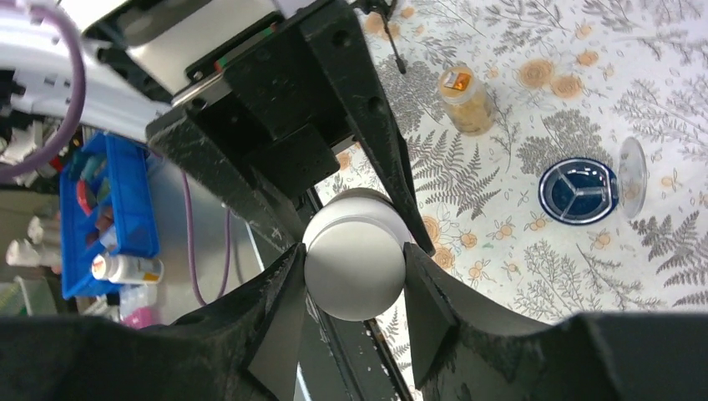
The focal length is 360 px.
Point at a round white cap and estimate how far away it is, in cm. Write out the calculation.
Position in the image: (355, 263)
Opposite edges: (355, 220), (355, 320)
Size in the image = 320 - 220 = 100 px
Real size ~ 3.7 cm
Distance from the camera = focal length * real size / size in the image = 360 * 3.7 / 100 = 13.3 cm
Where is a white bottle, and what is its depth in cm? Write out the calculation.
Position in the image: (123, 269)
Opposite edges: (127, 256), (127, 283)
Size in the image = 283 - 256 = 27 px
Real size ~ 5.1 cm
Distance from the camera = focal length * real size / size in the image = 360 * 5.1 / 27 = 68.0 cm
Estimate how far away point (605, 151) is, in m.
0.385
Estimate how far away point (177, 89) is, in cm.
16.2
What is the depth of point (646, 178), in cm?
35.9
